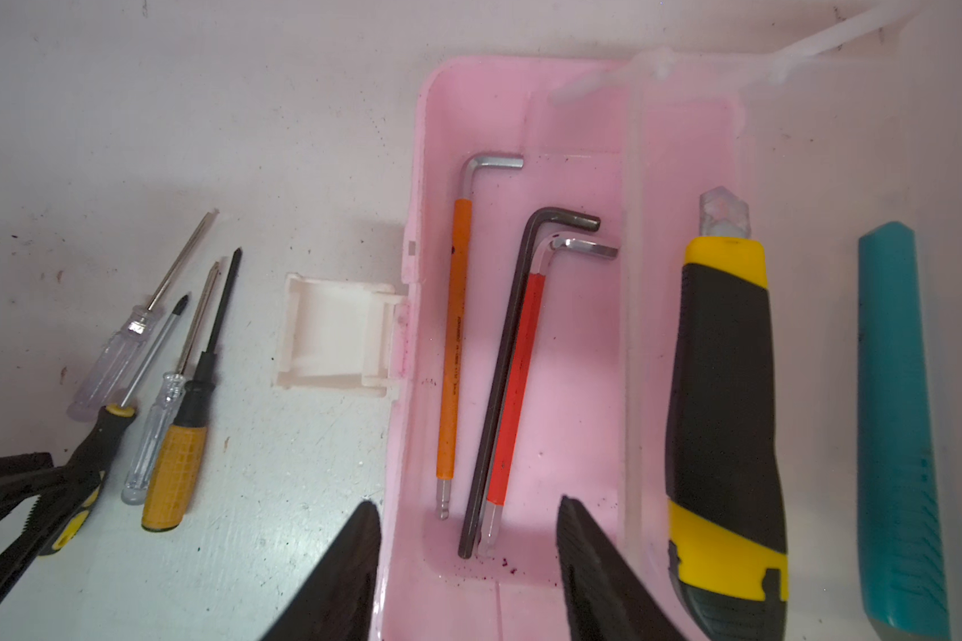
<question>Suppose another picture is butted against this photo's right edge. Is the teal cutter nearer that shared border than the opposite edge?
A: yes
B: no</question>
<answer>A: yes</answer>
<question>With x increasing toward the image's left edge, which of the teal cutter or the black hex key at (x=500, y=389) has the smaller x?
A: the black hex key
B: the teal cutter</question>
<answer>B: the teal cutter</answer>
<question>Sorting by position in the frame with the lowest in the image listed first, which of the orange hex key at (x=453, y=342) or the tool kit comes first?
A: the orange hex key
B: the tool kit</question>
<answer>A: the orange hex key</answer>
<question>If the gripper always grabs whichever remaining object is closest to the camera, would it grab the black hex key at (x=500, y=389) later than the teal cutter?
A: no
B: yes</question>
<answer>B: yes</answer>
